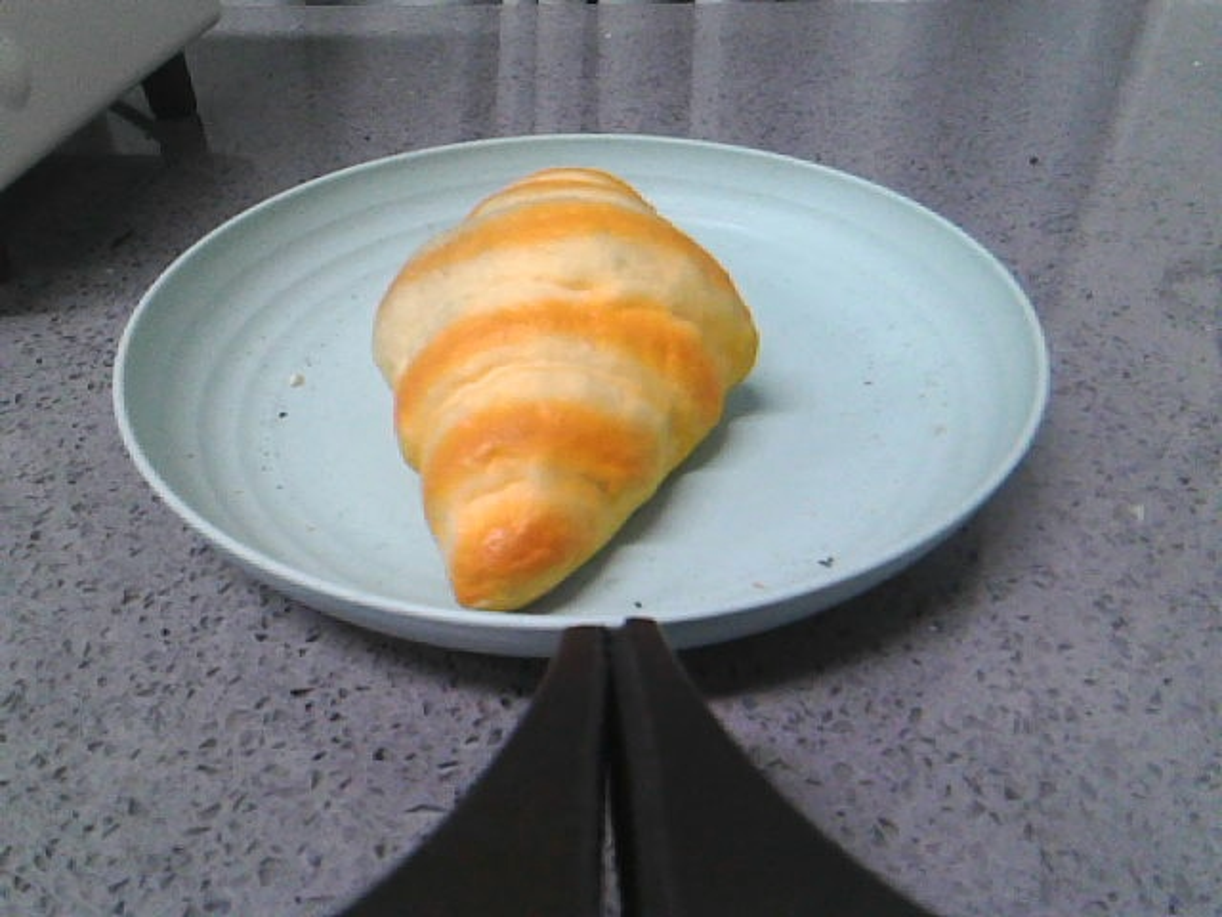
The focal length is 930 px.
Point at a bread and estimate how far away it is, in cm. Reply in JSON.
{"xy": [556, 373], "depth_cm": 17.8}
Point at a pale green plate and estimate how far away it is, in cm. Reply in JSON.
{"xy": [900, 440], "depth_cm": 21.5}
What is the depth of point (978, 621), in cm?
17.9
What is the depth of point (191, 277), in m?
0.231
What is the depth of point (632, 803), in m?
0.079
